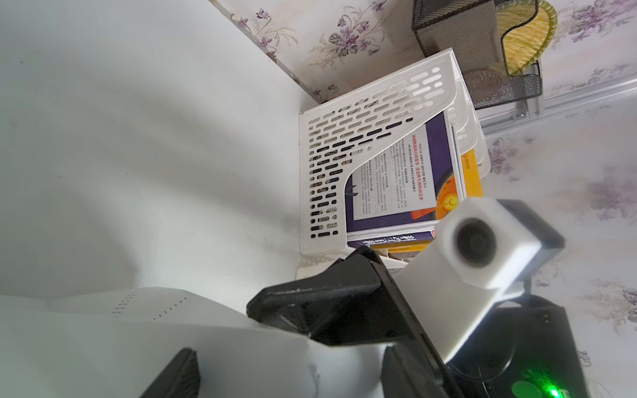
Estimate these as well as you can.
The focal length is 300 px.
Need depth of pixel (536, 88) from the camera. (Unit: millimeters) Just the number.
574
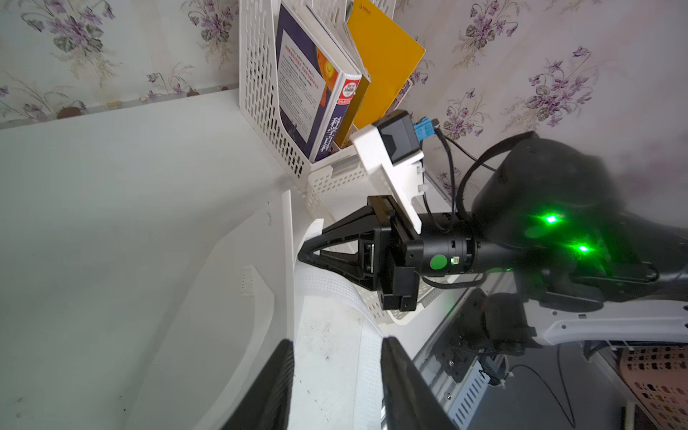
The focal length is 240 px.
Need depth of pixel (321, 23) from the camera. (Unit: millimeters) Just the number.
387
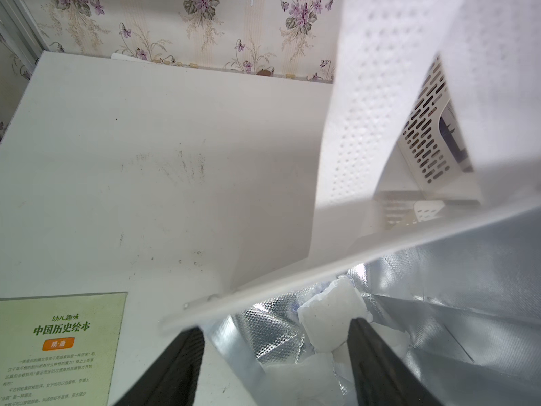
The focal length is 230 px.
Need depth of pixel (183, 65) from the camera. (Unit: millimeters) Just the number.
547
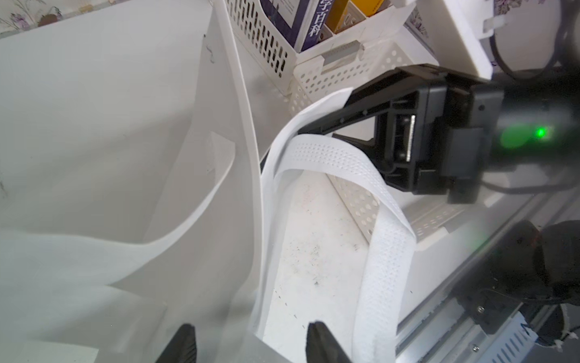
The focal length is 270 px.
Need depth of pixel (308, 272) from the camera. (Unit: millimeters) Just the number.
397
